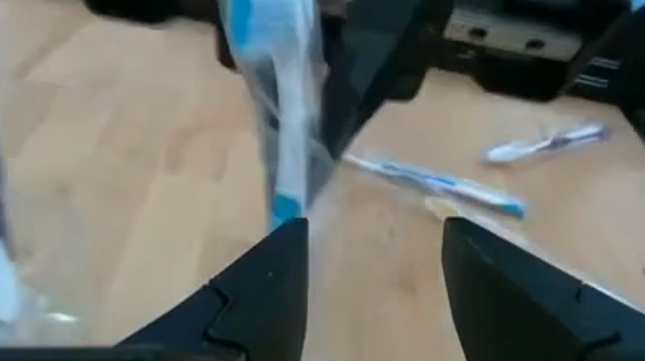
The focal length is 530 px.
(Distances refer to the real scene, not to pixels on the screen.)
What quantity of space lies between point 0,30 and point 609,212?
1.809ft

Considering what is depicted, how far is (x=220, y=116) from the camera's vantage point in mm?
433

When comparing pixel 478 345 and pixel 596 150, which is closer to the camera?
pixel 478 345

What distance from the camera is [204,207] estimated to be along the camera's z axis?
1.179 feet

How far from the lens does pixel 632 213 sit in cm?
45.2

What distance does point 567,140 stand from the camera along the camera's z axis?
51.2 cm

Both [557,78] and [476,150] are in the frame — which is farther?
[476,150]

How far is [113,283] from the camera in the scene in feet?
1.00

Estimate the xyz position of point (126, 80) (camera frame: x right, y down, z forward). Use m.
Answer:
(-0.166, -0.085, 0.441)

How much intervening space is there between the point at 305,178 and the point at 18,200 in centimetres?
27.8

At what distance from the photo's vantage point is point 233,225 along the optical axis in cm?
35.3

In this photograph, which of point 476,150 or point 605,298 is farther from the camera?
point 476,150

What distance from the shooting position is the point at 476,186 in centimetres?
42.8

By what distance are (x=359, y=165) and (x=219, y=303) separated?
35.5 cm

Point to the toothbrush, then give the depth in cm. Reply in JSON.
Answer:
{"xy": [264, 25], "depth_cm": 11.1}

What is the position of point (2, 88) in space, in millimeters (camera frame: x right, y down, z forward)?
(-247, -71, 401)

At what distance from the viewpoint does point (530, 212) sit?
42.6cm

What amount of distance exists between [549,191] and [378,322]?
21.9 centimetres
